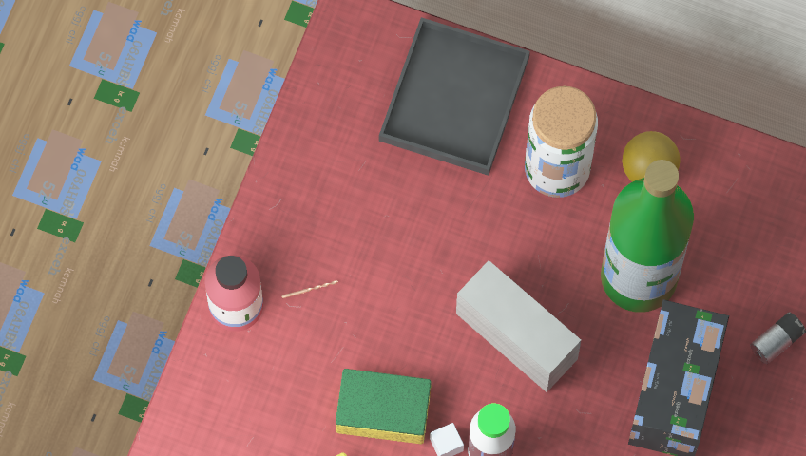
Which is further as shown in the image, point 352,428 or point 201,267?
point 201,267

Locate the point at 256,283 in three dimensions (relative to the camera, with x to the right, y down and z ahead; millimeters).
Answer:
(-140, 53, 3343)

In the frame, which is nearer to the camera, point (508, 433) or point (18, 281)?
point (508, 433)

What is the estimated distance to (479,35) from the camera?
11.463 ft

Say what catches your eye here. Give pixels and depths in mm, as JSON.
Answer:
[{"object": "tray", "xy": [454, 96], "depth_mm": 3489}, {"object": "box", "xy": [679, 379], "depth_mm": 3320}]

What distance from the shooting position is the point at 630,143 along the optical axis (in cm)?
343.1

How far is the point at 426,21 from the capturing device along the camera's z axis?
3499 millimetres

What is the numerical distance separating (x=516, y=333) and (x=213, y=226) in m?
1.047

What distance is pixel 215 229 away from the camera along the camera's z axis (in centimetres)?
432.9

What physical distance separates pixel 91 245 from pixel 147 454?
0.975 metres

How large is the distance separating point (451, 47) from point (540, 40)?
0.889ft

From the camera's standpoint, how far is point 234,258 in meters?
3.320

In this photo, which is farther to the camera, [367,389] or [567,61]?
[567,61]

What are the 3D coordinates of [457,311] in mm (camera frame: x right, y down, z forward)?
(53, 81, 3409)

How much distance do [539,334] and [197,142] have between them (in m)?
1.110

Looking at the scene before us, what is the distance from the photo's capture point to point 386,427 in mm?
3346

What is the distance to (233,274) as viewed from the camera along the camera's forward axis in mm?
3315

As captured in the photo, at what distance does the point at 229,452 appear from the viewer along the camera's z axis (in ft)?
11.082
